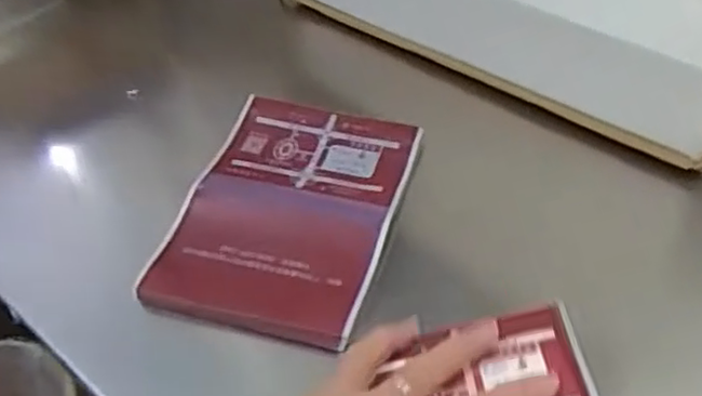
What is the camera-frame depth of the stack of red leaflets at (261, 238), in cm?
43.4
